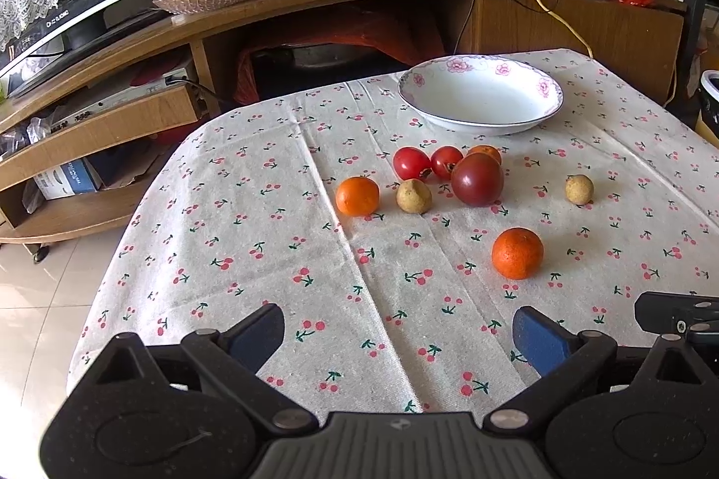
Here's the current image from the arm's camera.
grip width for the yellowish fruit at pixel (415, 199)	2.6 centimetres
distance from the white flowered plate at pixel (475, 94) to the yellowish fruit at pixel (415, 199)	21.3 centimetres
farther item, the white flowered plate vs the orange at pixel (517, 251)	the white flowered plate
